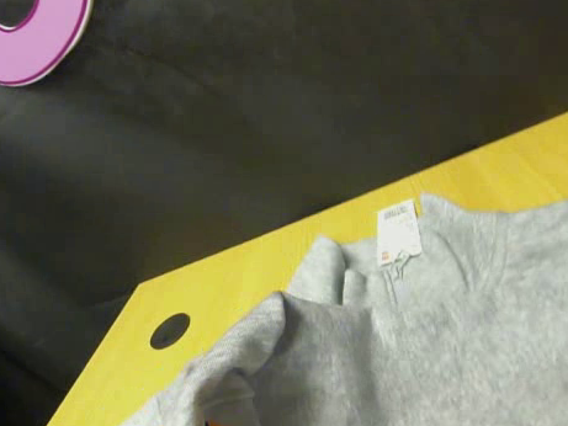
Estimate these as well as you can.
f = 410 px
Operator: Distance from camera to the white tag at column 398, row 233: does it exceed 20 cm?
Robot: yes
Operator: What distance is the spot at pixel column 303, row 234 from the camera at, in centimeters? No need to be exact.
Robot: approx. 45 cm
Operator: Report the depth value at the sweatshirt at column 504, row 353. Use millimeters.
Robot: approx. 184 mm
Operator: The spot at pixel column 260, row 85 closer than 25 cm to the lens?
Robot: no
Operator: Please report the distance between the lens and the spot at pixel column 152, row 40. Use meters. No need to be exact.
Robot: approx. 0.37 m
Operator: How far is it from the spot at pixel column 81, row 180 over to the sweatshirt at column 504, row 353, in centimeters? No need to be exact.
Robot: approx. 50 cm
